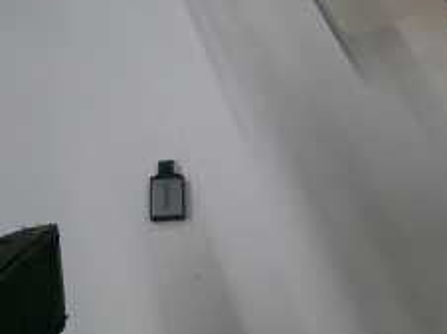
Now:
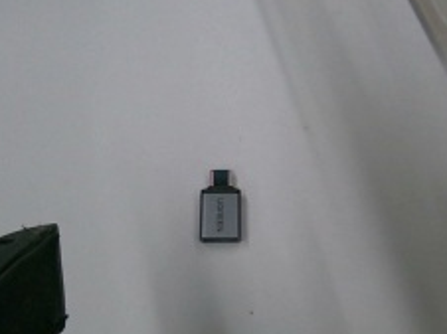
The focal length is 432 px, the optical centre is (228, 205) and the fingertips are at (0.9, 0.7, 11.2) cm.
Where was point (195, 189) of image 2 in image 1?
[145, 177]
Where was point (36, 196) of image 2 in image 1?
[9, 195]
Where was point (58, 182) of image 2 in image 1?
[28, 182]
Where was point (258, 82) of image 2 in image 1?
[196, 86]
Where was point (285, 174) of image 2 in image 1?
[222, 161]
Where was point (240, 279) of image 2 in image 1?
[186, 252]
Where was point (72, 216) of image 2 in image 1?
[41, 209]
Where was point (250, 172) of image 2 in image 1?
[192, 161]
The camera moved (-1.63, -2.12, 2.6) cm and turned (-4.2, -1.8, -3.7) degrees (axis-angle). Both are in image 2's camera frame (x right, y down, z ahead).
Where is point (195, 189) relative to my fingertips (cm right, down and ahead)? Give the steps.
Match in image 1: (145, 177)
Lens distortion: small
Without the rotation = (145, 177) rotated by (4.2, 1.8, 3.7) degrees = (161, 140)
Disparity in y = 140 - 189 = -49 px
Pixels from centre = 140 - 205 = -65 px
Depth = (focal length · move down - pixels from centre · move ahead) / disparity = (432 · (-2.12) - (-65) · 2.6) / (-49) = (-915.84 - (-169)) / (-49) = -746.84 / (-49) = 15.2 cm
Right of the camera = (x - centre x) · depth / focal length = (195 - 228) · 15.2 / 432 = -1.2 cm
Down from the camera = (y - centre y) · depth / focal length = (189 - 205) · 15.2 / 432 = -0.6 cm
Offset = (right, down, depth) - fingertips = (-1.2, -0.6, 15.2) - (0.9, 0.7, 11.2) = (-2.1, -1.3, 4.0) cm
Between the fingers? no
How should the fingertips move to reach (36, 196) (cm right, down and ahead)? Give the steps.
Match in image 1: (9, 195)
Lens distortion: small
Without the rotation = (9, 195) rotated by (4.2, 1.8, 3.7) degrees = (27, 150)
Disparity in y = 150 - 196 = -46 px
Pixels from centre = 150 - 205 = -55 px
Depth = (focal length · move down - pixels from centre · move ahead) / disparity = (432 · (-2.12) - (-55) · 2.6) / (-46) = (-915.84 - (-143)) / (-46) = -772.84 / (-46) = 16.8 cm
Right of the camera = (x - centre x) · depth / focal length = (36 - 228) · 16.8 / 432 = -7.5 cm
Down from the camera = (y - centre y) · depth / focal length = (196 - 205) · 16.8 / 432 = -0.4 cm
Offset = (right, down, depth) - fingertips = (-7.5, -0.4, 16.8) - (0.9, 0.7, 11.2) = (-8.4, -1.1, 5.6) cm
Between the fingers? no
